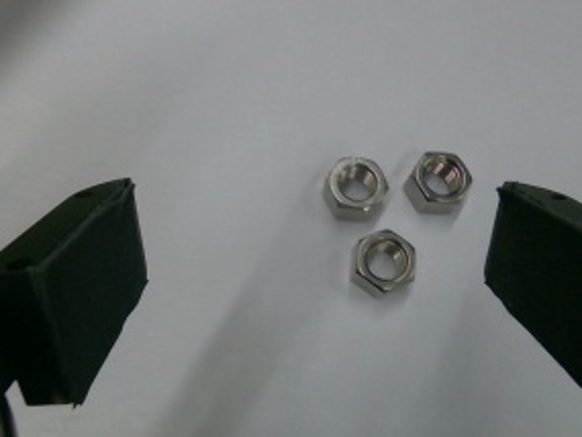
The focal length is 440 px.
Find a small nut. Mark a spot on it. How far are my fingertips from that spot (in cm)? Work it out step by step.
Where the fingertips would meet: pixel (309, 225), depth ≈ 10.8 cm
Small nut: pixel (438, 180), depth ≈ 16.9 cm
Ahead = object depth - fingertip depth = 16.9 - 10.8 = 6.1 cm
Right of the fingertips ≈ 5.2 cm
Down from the fingertips ≈ -2.0 cm
Straight-line distance = √(ahead² + right² + down²) = √(6.1² + 5.2² + (-2.0)²) = 8.3 cm
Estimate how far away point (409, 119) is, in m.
0.183
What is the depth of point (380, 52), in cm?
19.3
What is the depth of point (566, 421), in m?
0.151
